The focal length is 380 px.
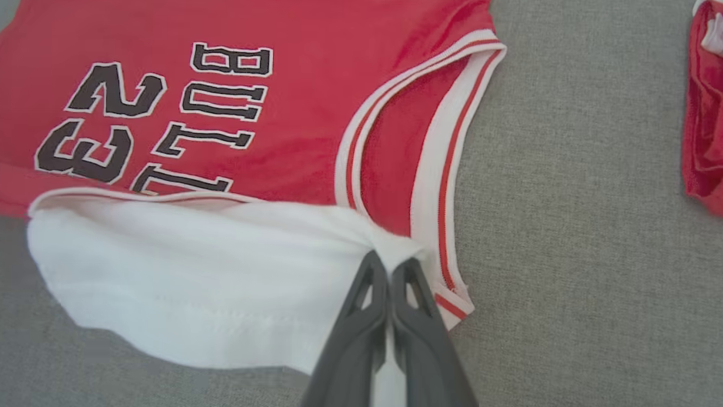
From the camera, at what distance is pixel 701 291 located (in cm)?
14.6

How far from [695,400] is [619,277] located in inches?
2.26

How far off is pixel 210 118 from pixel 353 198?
11.3 centimetres

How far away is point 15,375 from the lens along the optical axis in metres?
0.228

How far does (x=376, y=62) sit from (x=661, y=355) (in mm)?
209

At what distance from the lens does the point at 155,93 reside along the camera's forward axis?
0.865ft

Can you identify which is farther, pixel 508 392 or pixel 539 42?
pixel 539 42

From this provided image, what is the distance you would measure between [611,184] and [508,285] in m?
0.072

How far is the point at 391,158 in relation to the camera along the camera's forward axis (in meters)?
0.202

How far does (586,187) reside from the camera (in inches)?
6.83

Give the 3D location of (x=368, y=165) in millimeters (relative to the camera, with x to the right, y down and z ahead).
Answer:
(4, -20, 204)

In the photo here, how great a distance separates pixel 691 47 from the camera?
0.608 feet

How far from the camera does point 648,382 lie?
14.1 cm

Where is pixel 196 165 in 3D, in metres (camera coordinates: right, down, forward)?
(-0.096, -0.022, 0.231)

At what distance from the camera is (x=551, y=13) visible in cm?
22.2

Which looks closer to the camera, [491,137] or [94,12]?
[491,137]

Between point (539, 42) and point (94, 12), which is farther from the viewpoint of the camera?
point (94, 12)

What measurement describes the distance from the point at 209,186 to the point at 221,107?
0.178 ft

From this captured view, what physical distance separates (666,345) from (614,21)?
0.185m

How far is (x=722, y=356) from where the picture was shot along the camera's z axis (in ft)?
0.447

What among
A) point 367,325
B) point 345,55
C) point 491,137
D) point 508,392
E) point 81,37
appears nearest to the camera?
point 367,325

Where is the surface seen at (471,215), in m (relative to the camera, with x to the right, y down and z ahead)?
(0.054, 0.006, 0.182)

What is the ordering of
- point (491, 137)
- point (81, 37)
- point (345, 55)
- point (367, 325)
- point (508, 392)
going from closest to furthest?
1. point (367, 325)
2. point (508, 392)
3. point (491, 137)
4. point (345, 55)
5. point (81, 37)
